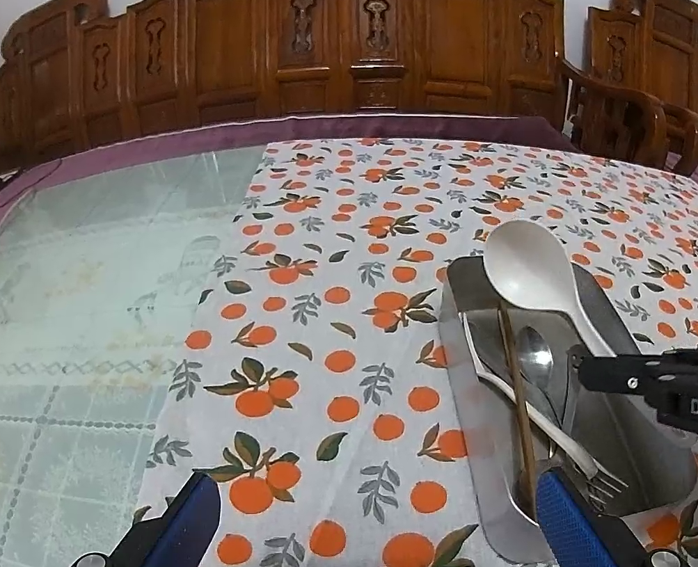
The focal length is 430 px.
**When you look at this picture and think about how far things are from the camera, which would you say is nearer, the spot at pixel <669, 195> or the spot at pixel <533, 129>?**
the spot at pixel <669, 195>

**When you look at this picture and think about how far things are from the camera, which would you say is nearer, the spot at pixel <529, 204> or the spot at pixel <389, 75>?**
the spot at pixel <529, 204>

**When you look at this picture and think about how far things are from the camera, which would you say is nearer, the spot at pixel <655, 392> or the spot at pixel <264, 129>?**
the spot at pixel <655, 392>

